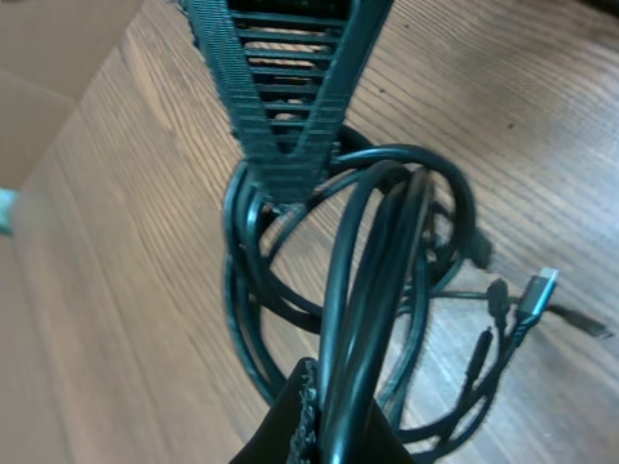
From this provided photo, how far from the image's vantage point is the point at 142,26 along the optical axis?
0.674m

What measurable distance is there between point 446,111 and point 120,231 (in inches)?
18.18

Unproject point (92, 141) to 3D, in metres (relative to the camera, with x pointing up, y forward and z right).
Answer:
(0.146, 0.691, -0.349)

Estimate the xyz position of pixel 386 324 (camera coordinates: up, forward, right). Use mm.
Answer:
(-15, 67, 12)

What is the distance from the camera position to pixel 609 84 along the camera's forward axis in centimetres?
29.5

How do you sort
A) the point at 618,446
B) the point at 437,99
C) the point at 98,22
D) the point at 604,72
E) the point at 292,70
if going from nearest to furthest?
the point at 292,70
the point at 618,446
the point at 604,72
the point at 437,99
the point at 98,22

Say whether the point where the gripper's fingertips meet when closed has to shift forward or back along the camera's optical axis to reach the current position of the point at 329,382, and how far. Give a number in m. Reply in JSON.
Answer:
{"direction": "back", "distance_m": 0.025}

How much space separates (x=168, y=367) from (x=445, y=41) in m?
0.453

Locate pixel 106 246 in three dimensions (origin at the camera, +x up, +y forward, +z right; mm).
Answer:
(-21, 610, -288)

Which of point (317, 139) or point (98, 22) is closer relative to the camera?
point (317, 139)

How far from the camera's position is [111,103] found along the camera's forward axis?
2.232 ft

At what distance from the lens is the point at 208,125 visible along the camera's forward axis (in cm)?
53.6

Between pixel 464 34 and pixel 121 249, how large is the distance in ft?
1.626

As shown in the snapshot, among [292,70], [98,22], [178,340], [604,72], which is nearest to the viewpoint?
[292,70]

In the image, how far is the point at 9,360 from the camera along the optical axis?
607 mm

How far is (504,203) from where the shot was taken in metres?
0.320

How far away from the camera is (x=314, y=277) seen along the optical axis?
404 millimetres

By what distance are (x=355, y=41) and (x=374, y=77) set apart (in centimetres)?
31.2

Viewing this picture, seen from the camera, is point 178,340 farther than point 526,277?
Yes

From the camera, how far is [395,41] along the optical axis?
0.405 meters

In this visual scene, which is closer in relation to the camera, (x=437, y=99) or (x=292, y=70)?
(x=292, y=70)

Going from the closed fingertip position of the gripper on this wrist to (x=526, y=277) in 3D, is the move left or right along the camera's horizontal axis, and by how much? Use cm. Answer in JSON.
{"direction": "right", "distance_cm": 15.7}

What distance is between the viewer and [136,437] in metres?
0.499

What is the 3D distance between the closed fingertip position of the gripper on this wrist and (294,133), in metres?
0.072

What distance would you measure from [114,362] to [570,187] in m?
0.548

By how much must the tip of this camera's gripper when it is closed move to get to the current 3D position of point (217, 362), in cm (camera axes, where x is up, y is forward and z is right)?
(-10.6, 35.6, -10.2)

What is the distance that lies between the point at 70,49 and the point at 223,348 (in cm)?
55.7
